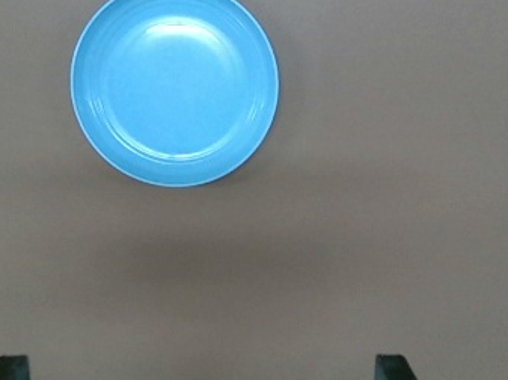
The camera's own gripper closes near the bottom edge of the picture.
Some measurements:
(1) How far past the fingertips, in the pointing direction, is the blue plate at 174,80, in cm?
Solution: 41.8 cm
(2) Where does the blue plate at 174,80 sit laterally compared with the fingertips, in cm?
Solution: Left by 5.6 cm
